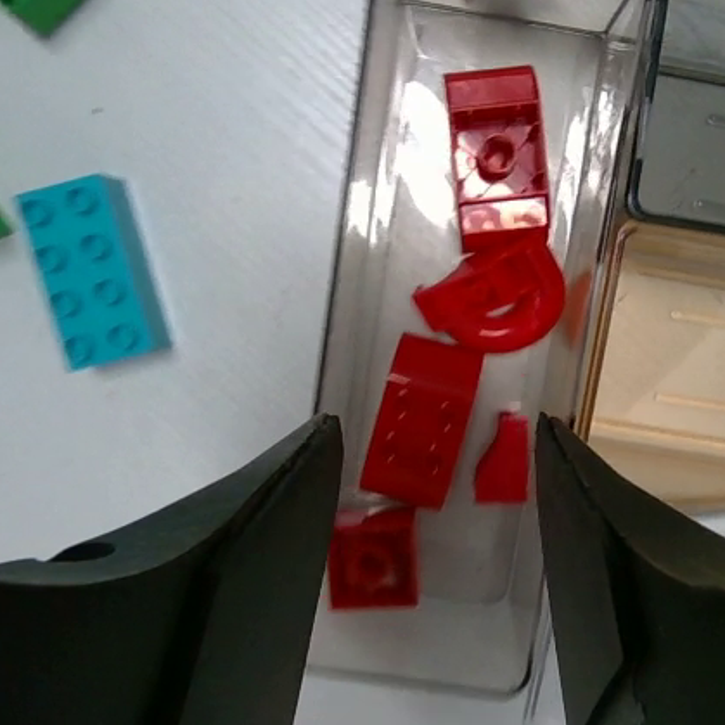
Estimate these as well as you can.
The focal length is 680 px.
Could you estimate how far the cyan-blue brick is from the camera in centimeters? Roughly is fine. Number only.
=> 23
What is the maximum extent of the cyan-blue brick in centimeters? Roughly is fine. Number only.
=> 6
